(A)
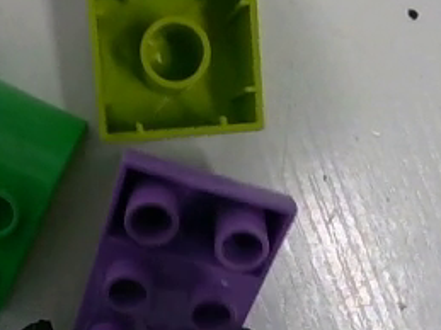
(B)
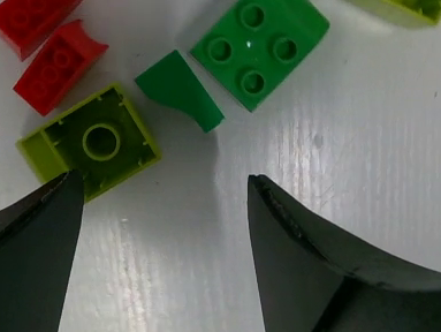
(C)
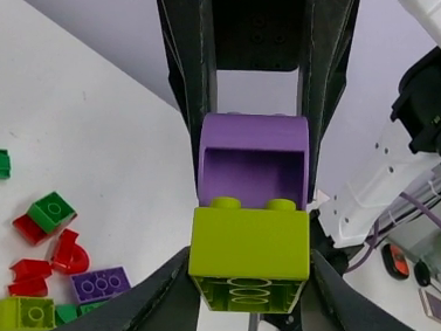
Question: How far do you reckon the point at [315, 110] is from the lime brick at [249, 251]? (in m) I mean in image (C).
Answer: 0.064 meters

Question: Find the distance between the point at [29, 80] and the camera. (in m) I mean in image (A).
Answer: 0.144 meters

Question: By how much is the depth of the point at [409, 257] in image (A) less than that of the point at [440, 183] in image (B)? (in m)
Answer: 0.039 meters

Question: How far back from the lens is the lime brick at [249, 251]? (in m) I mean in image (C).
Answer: 0.118 meters

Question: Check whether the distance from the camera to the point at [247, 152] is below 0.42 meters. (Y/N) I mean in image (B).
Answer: Y

